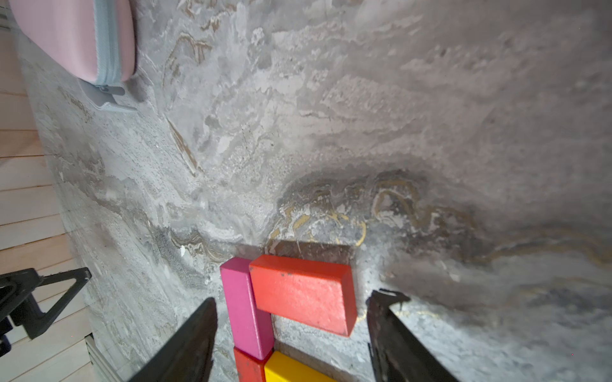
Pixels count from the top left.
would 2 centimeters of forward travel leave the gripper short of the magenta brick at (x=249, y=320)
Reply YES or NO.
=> YES
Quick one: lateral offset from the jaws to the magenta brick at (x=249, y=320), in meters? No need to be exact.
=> Left 0.03 meters
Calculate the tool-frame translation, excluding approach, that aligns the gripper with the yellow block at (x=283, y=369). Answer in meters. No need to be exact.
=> Left 0.01 meters / down 0.08 meters
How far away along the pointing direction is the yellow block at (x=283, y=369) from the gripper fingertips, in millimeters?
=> 18 millimeters
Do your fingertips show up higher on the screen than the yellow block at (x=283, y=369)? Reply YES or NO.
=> YES
